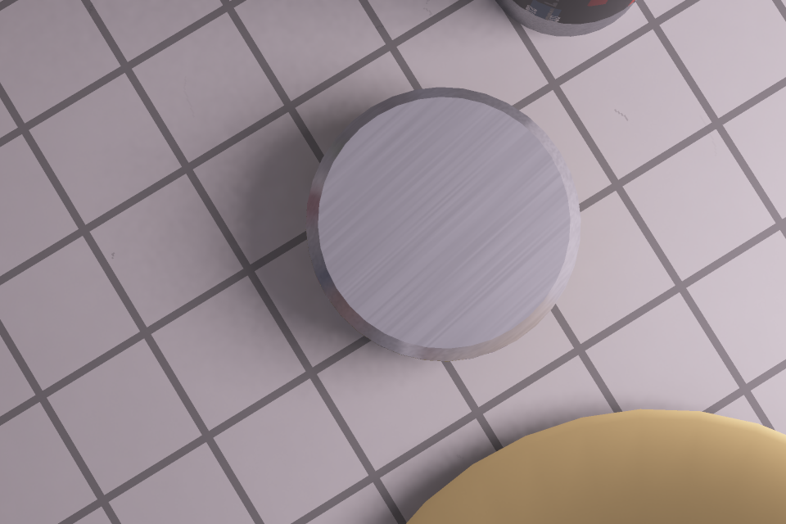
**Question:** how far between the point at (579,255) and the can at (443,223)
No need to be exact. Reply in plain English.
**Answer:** Measured in 3D, the distance from the point at (579,255) to the can at (443,223) is 60 millimetres.

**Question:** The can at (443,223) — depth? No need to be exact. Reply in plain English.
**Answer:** The camera sees the can at (443,223) at a depth of 305 millimetres.

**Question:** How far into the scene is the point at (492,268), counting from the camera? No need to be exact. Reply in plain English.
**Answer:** From the lens, the point at (492,268) is about 304 millimetres away.

